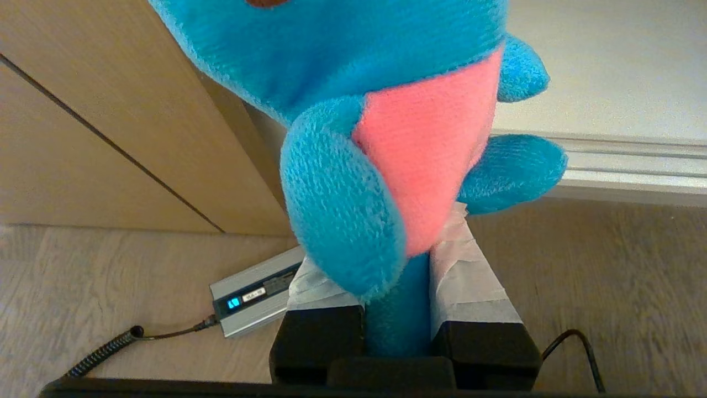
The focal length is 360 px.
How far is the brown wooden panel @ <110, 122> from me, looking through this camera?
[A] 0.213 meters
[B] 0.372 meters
[B] 0.372 meters
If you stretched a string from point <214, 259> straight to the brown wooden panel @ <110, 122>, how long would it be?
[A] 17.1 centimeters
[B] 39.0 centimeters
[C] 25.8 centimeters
[B] 39.0 centimeters
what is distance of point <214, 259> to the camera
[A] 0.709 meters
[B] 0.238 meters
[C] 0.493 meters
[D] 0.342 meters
[A] 0.709 meters
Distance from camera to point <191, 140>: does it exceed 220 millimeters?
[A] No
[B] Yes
[B] Yes
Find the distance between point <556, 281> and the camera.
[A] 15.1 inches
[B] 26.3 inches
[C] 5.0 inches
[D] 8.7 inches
[B] 26.3 inches
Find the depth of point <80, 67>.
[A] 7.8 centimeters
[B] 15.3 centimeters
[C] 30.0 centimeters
[C] 30.0 centimeters
